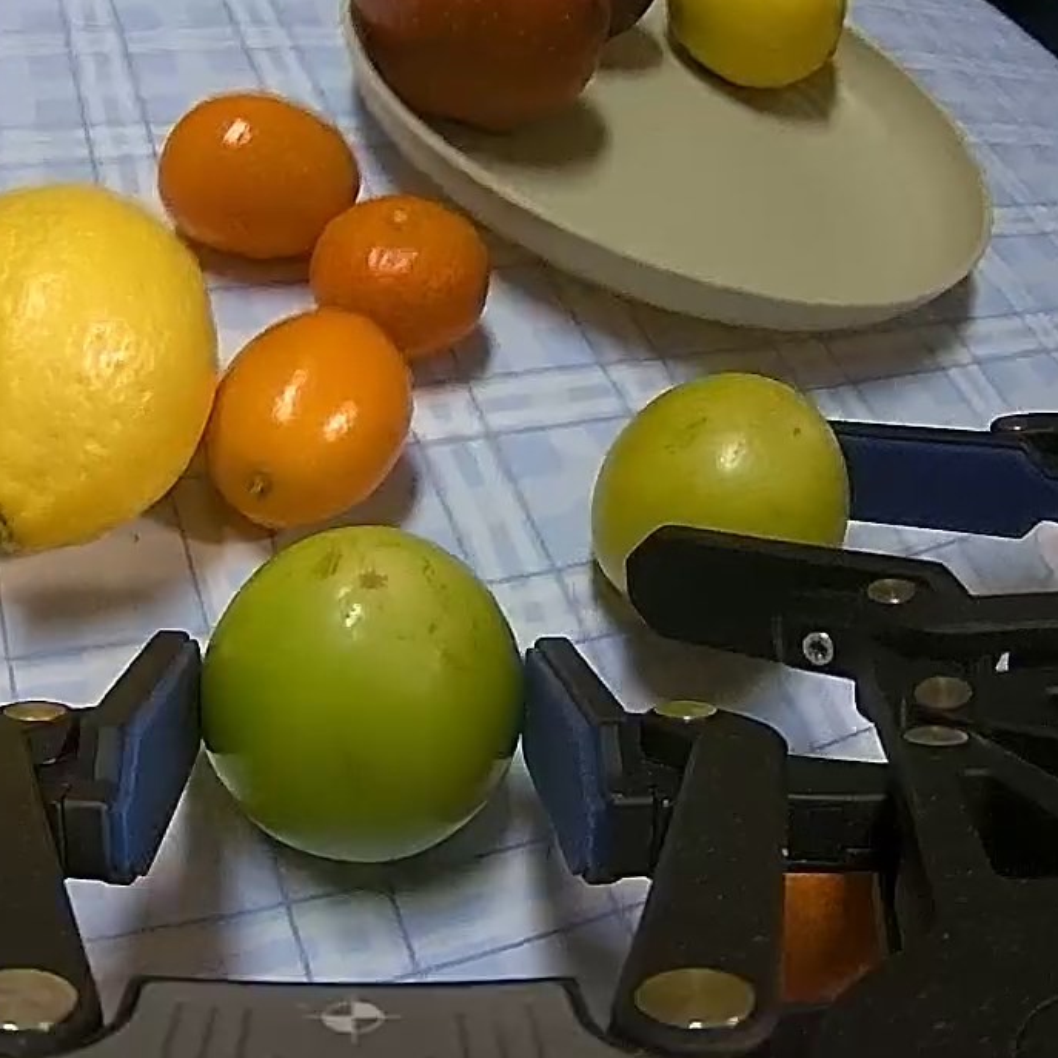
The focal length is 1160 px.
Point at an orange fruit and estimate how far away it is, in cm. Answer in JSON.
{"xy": [261, 170], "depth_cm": 23.8}
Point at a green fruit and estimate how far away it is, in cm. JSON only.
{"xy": [362, 670], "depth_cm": 13.8}
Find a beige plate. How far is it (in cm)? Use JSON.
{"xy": [824, 205], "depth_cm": 31.5}
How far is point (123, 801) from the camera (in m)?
0.106
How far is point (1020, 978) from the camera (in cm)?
5.3
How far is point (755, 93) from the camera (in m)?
0.353
